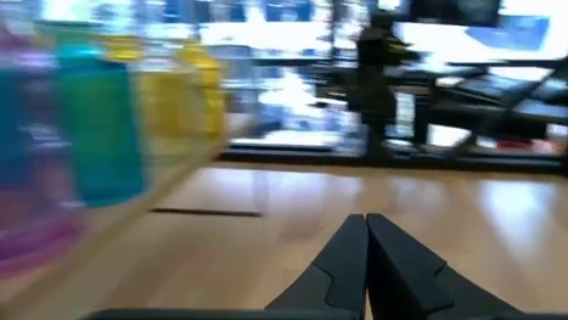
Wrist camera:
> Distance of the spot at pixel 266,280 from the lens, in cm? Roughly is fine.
42 cm
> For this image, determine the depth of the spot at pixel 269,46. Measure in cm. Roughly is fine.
329 cm
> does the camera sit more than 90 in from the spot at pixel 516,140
no
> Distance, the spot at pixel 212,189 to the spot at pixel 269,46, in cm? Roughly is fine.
279 cm
